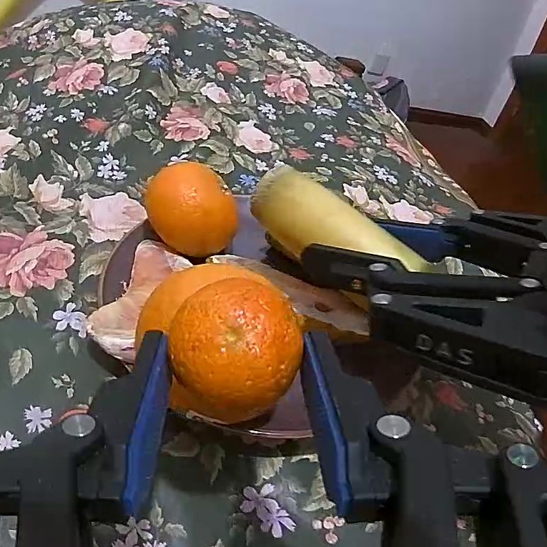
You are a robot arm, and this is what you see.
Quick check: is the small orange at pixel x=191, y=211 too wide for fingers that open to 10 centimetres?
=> No.
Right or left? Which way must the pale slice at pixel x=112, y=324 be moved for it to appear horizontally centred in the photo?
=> right
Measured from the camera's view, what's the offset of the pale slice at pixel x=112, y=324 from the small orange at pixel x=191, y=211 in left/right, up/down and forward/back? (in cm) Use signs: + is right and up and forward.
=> -3, -6, -6
